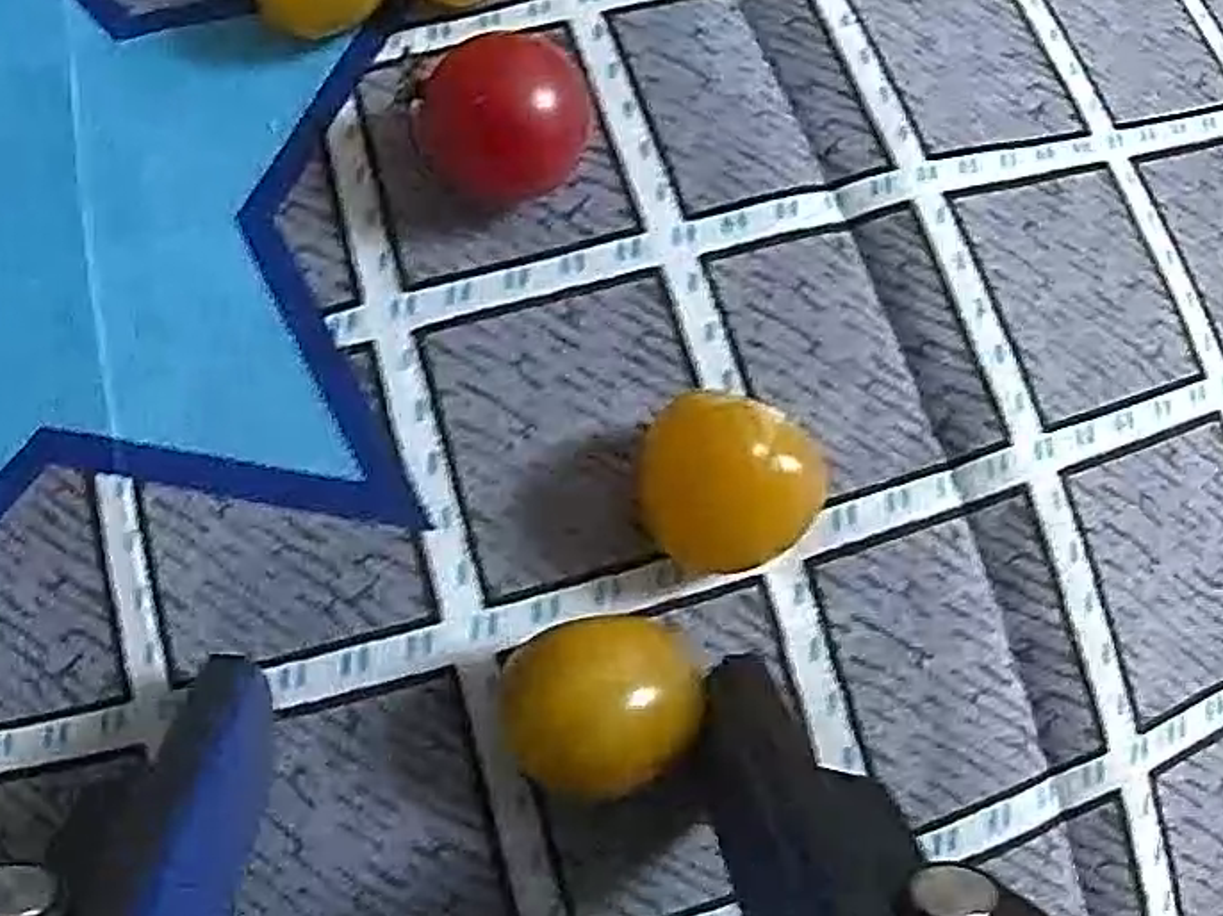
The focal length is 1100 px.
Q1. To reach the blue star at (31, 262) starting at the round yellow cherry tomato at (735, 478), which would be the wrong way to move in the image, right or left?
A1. right

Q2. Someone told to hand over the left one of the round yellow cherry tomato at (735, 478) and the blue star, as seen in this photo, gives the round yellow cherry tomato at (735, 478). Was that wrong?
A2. yes

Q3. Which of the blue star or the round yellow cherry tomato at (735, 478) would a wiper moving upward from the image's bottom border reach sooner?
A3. the round yellow cherry tomato

